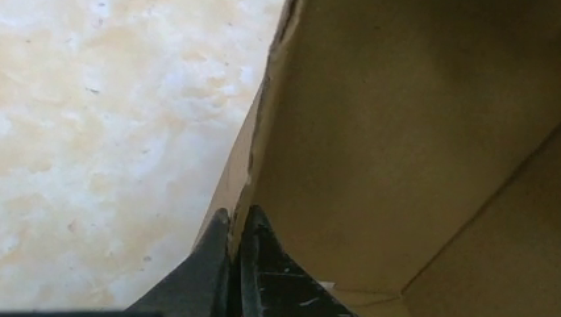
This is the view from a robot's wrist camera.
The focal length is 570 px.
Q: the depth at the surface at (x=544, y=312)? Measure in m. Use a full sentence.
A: The surface at (x=544, y=312) is at a depth of 0.204 metres.
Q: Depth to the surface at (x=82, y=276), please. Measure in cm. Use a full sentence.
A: The surface at (x=82, y=276) appears at a camera distance of 20.7 centimetres.
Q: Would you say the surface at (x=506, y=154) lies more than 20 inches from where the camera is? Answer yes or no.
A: No
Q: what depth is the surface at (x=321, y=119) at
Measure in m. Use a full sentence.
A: The distance from the camera to the surface at (x=321, y=119) is 0.177 metres.
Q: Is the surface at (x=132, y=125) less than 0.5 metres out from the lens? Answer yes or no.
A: Yes
